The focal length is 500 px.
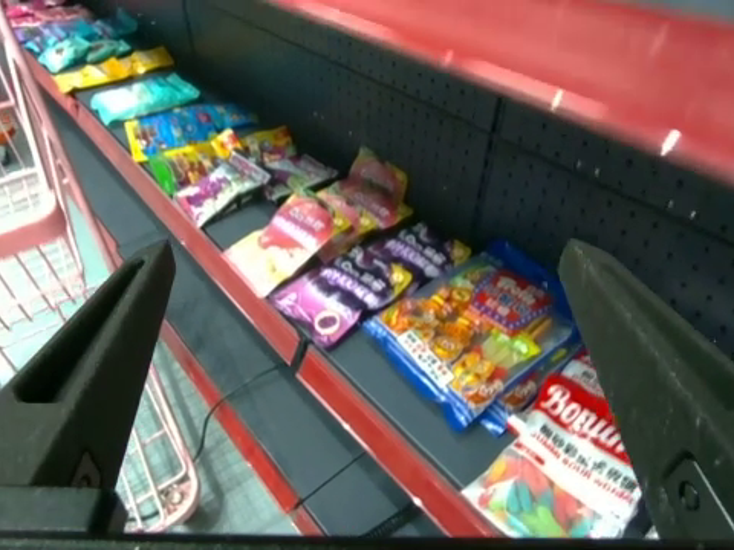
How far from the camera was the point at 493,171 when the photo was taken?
66.4 cm

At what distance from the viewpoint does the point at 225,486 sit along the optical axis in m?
0.955

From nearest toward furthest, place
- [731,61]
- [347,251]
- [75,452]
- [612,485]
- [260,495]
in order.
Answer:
[75,452] < [731,61] < [612,485] < [347,251] < [260,495]

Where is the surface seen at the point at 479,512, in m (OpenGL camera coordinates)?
(0.103, -0.219, -0.473)

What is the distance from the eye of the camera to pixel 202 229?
75.8 cm

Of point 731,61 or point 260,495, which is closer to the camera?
point 731,61

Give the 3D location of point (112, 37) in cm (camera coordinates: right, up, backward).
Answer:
(-68.3, 64.0, -131.2)

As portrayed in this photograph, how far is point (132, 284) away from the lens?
105 mm

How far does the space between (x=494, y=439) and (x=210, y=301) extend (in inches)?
32.55

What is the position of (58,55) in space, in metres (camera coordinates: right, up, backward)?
(-0.761, 0.544, -1.196)

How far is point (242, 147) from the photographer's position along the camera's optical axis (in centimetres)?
91.2

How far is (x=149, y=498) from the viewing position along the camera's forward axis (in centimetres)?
89.9

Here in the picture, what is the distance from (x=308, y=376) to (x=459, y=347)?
0.181 meters

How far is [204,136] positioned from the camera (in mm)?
958

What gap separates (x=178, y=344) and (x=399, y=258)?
64.8 cm

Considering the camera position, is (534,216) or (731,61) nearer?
(731,61)

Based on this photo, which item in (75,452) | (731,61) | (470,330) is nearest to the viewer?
(75,452)

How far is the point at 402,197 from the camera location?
0.834m

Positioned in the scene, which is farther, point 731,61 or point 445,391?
point 445,391

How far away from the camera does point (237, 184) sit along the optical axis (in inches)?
31.36

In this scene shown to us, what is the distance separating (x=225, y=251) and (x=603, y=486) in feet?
1.747

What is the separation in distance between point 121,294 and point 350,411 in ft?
1.574

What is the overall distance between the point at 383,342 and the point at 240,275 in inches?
9.17
